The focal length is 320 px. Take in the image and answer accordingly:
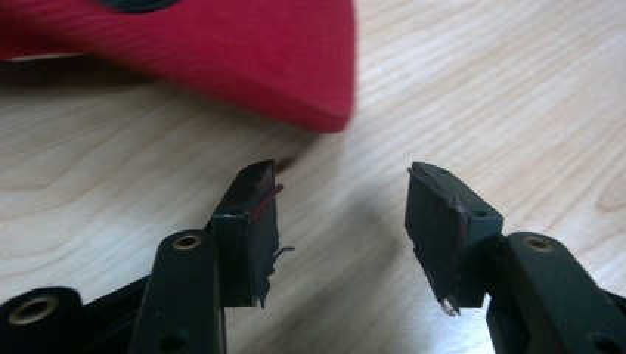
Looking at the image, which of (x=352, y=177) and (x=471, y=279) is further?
(x=352, y=177)

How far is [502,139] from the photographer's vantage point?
0.13 m

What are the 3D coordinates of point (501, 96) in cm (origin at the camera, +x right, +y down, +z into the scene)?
(8.5, -3.6, 14.2)

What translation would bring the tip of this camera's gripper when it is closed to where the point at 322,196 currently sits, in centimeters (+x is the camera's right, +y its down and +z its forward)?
(-0.7, 0.1, 0.8)

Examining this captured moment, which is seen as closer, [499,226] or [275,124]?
[499,226]

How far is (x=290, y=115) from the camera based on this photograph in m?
0.12

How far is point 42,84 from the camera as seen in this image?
5.23 inches

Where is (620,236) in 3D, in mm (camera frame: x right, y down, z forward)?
(119, 23, 123)

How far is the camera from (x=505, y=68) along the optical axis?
5.87 inches

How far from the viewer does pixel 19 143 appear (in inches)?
4.77

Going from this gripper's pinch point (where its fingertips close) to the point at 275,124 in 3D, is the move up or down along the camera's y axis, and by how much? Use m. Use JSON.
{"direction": "up", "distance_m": 0.028}

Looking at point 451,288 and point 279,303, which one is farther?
point 279,303

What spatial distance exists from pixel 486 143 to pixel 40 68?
0.19m

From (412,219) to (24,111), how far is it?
15.4 centimetres

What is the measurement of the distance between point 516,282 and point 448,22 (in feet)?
0.46

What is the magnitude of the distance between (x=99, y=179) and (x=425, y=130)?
12.9cm

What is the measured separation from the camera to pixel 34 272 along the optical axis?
10.4cm

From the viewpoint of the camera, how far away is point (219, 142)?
0.417 feet

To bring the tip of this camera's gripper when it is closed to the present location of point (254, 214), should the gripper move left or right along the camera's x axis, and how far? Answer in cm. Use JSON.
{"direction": "left", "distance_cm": 2.4}

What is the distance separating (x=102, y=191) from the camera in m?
0.12

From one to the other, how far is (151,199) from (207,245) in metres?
0.06

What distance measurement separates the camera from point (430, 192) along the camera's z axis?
0.08 metres

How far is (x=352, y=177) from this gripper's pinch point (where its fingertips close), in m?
0.01

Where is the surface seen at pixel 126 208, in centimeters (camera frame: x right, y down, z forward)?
(-6.7, 1.2, 11.4)

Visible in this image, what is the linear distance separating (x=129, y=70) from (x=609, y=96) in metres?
0.22
